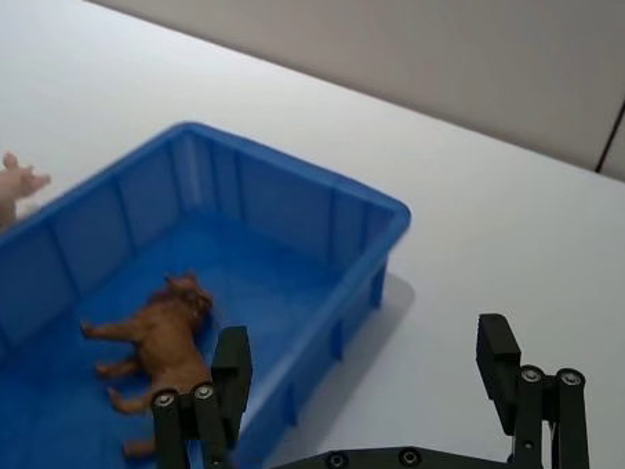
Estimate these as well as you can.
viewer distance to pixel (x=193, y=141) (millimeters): 368
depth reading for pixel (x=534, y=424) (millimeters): 137
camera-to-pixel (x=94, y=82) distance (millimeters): 557
